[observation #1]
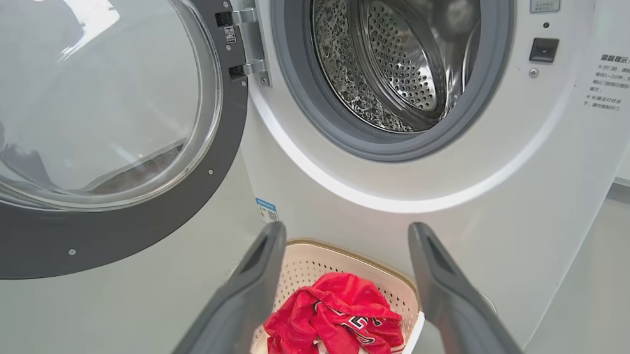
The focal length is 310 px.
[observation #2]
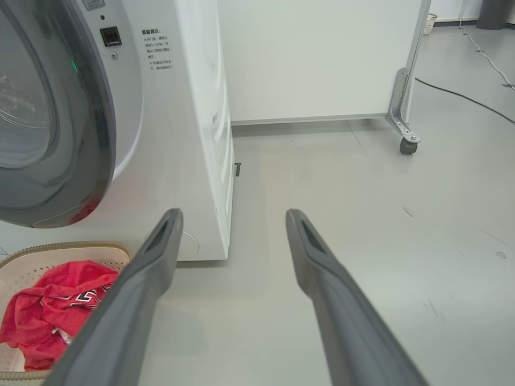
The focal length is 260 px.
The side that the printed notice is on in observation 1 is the right.
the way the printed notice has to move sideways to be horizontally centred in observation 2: right.
